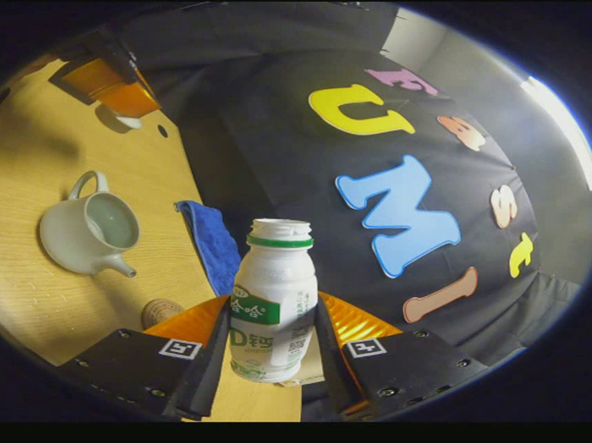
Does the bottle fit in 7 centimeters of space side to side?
Yes.
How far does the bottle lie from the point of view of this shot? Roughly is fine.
Approx. 12 centimeters.
